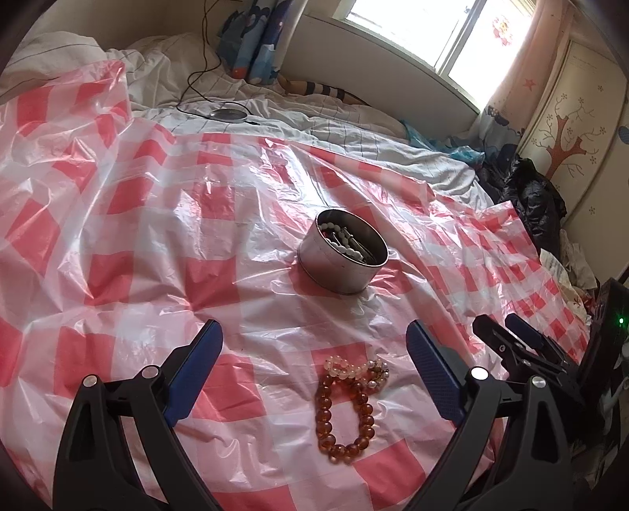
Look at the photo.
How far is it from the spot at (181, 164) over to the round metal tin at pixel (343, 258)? The distance is about 26.9 centimeters.
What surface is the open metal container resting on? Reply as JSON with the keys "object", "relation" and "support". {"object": "open metal container", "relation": "on", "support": "red-and-white checked plastic sheet"}
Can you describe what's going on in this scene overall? A shiny checked plastic sheet is spread out in front of rumpled white bedding, with a metal tin and some beaded jewellery on it. Black gripper jaws with blue pads reach in from the bottom, and a second gripper is visible on the right. Behind them is a bright window with curtains and a wall decorated with a tree.
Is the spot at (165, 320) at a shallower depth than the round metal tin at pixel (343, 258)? Yep
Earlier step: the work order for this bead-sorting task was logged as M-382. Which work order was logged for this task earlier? Work order M-382
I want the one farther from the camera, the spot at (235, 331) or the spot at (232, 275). It's the spot at (232, 275).
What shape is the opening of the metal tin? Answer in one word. Round
